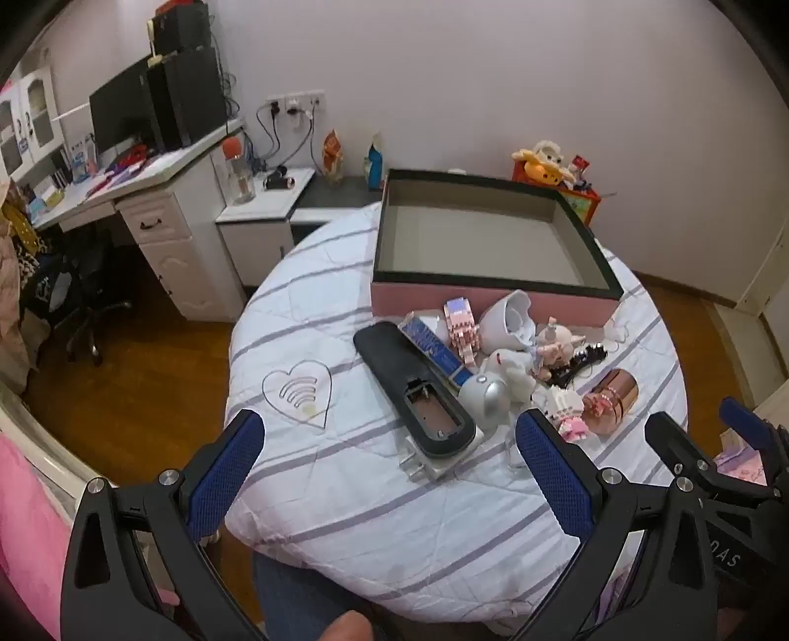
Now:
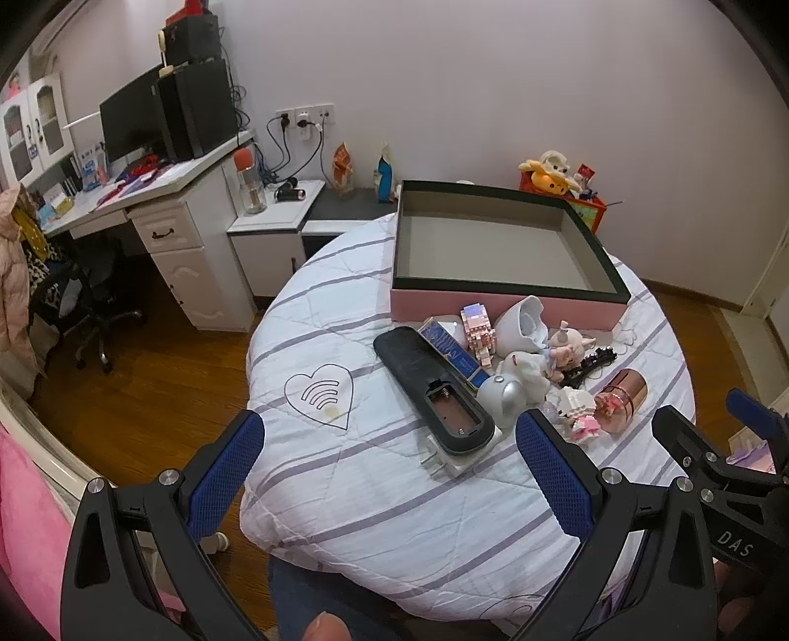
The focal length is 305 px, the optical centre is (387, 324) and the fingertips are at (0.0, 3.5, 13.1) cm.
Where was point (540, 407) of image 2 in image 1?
[531, 407]
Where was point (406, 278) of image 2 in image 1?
[387, 271]
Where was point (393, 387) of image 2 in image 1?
[372, 385]
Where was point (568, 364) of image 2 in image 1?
[556, 362]
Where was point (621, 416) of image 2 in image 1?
[610, 417]
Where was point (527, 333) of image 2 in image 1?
[514, 329]
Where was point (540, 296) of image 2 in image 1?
[528, 290]
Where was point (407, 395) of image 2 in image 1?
[386, 393]
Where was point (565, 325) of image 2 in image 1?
[553, 321]
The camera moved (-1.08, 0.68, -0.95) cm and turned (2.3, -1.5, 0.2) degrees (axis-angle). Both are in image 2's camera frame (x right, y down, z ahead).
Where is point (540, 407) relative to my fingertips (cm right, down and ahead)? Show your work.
Same point in image 1: (531, 407)
Lens distortion: too large to triangulate
Depth ≈ 23.9 cm
Right of the camera ≈ 13.6 cm
Down from the camera ≈ 7.3 cm
From the fingertips = (right, down, depth) − fingertips = (13.6, 7.3, 23.9) − (0.0, 3.5, 13.1) = (13.6, 3.8, 10.8) cm
Is that point where the fingertips would close? no
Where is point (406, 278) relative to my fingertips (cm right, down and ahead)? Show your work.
Same point in image 1: (387, 271)
Lens distortion: small
Corrected for the turn = (387, 271) rotated by (-2.3, 1.5, -0.2) degrees = (395, 284)
Disparity in x = 395 − 406 = -11 px
Pixels from centre = 395 − 387 = 8 px
Depth = (focal length × move right − pixels from centre × move ahead) ÷ disparity = (305 × (-1.08) − 8 × (-0.95)) ÷ (-11) = (-329.4 − (-7.6)) ÷ (-11) = -321.8 ÷ (-11) = 29.3 cm
Right of the camera = (x − centre x) × depth ÷ focal length = (406 − 387) × 29.3 ÷ 305 = 1.8 cm
Down from the camera = (y − centre y) × depth ÷ focal length = (278 − 324) × 29.3 ÷ 305 = -4.4 cm
From the fingertips = (right, down, depth) − fingertips = (1.8, -4.4, 29.3) − (0.0, 3.5, 13.1) = (1.8, -7.9, 16.2) cm
Is that point where the fingertips would close? no
